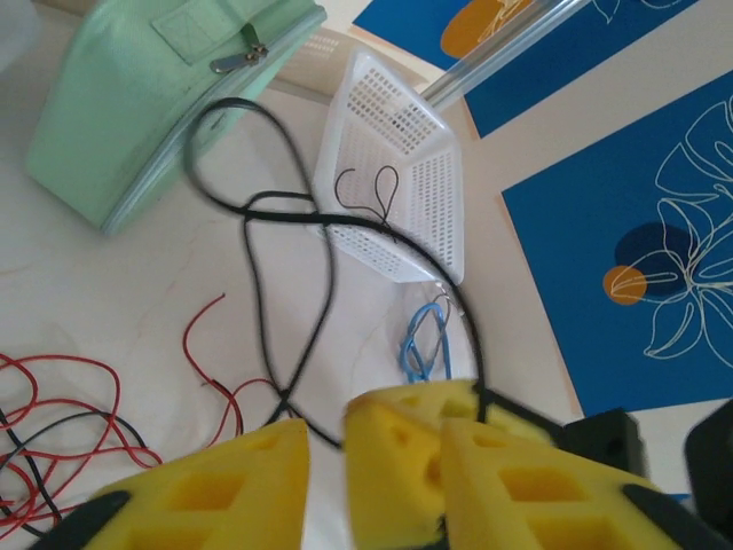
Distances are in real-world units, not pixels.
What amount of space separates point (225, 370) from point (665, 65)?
2.401 ft

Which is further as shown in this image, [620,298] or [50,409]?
[620,298]

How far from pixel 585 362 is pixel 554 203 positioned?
27.0 centimetres

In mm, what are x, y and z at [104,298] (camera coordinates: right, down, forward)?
(-246, 23, 419)

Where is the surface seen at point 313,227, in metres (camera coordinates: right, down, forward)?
(-0.074, -0.064, 0.619)

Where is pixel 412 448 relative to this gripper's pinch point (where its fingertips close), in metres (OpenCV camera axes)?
(0.011, 0.011, 0.025)

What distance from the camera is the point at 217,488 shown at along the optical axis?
0.239 ft

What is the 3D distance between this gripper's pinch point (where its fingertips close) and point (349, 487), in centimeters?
4.2

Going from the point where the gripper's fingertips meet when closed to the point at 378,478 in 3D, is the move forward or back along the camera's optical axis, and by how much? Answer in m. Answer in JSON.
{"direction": "forward", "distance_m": 0.025}

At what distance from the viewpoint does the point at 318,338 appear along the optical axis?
0.58m

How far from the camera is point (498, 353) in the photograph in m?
0.84

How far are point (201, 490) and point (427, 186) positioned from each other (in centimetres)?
76.7

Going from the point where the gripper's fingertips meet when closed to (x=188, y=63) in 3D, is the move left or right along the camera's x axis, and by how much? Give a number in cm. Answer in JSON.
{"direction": "left", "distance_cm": 12.0}

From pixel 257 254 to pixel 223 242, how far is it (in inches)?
1.74

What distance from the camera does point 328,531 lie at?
0.49 metres

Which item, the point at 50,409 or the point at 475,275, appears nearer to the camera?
the point at 50,409

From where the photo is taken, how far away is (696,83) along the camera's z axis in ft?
2.05

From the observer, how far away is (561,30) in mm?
741

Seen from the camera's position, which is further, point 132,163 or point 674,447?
point 674,447

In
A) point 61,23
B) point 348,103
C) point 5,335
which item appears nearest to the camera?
point 5,335

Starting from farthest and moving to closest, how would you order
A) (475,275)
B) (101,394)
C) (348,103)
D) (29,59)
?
(475,275)
(348,103)
(29,59)
(101,394)

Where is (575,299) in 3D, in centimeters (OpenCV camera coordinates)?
(34.6, 4.2, 74.5)

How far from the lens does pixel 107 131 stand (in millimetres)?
317

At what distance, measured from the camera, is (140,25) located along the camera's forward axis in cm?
28.1

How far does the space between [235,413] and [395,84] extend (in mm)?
573

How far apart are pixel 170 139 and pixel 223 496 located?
28.8 cm

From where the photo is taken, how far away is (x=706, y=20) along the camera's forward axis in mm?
616
